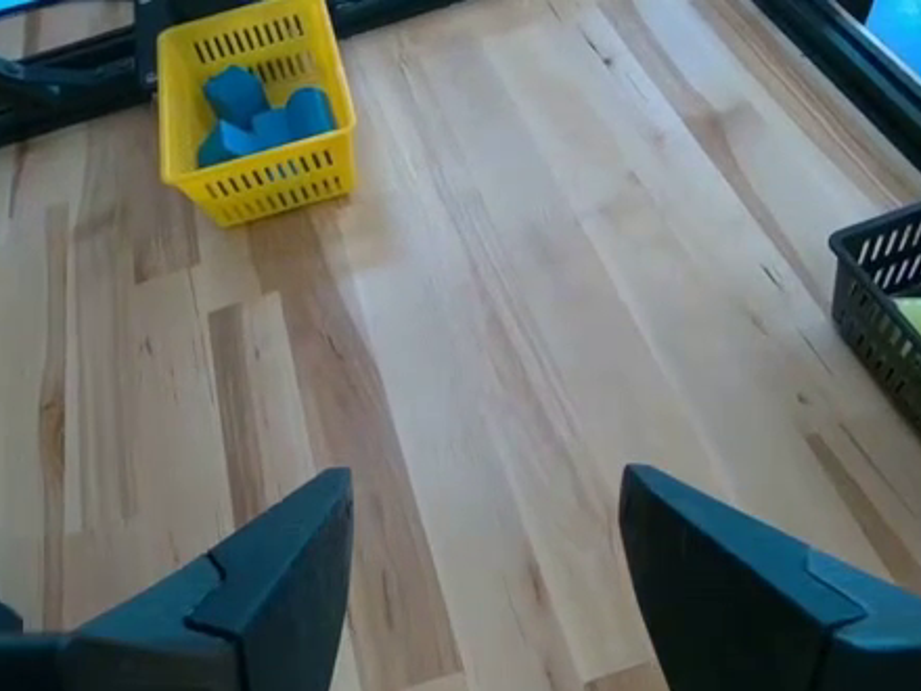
**From where the fingers are now, what move reaches the yellow bin at (254,114)? Give all three directions. Measure in inches. Reply in plain English.**
Looks like 5.2 inches to the left, 2.4 inches up and 15.7 inches forward.

